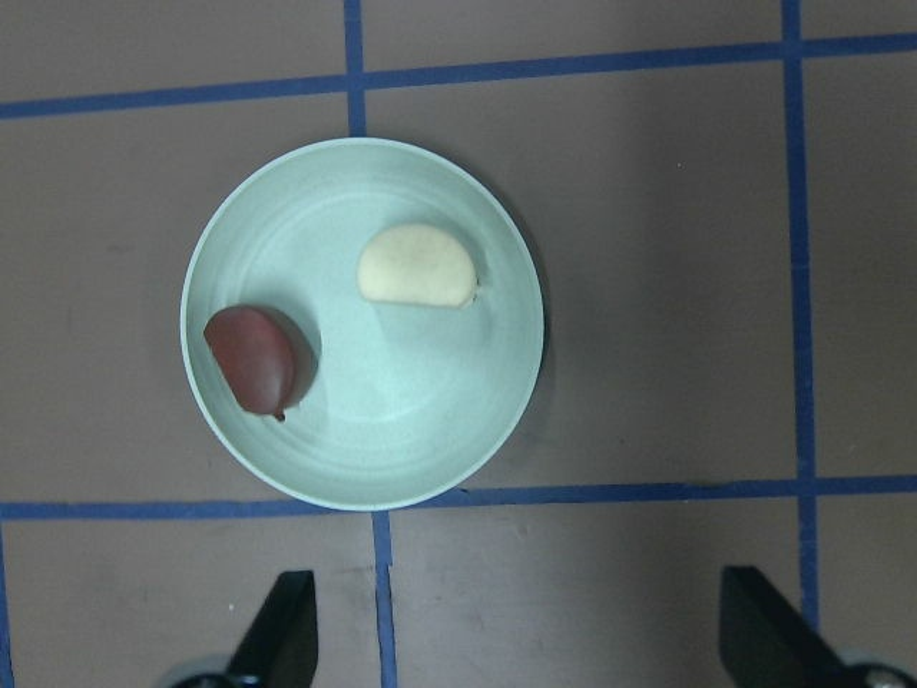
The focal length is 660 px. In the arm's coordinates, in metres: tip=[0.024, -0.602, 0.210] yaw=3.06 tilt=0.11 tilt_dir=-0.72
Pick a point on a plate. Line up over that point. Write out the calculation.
Plate: pixel (421, 390)
Going straight down, the gripper lands at: (518, 430)
Gap right in the image ≈ -0.055 m
Gap up in the image ≈ 0.023 m
Image right, in the arm's axes = (cos(yaw), sin(yaw)) = (cos(3.06), sin(3.06)) = (-0.997, 0.082)
Image up, in the arm's axes = (-sin(yaw), cos(yaw)) = (-0.082, -0.997)
Move = gap right × image right + gap up × image up = -0.055 × (-0.997, 0.082) + 0.023 × (-0.082, -0.997) = (0.053, -0.027) m
New position = tip + move = (0.024, -0.602) + (0.053, -0.027) = (0.077, -0.629) m
Distance to move = √(0.053² + (-0.027)²) = 0.059 m
Lined up already (within 0.02 m)? 0.059 ≥ 0.02, so no
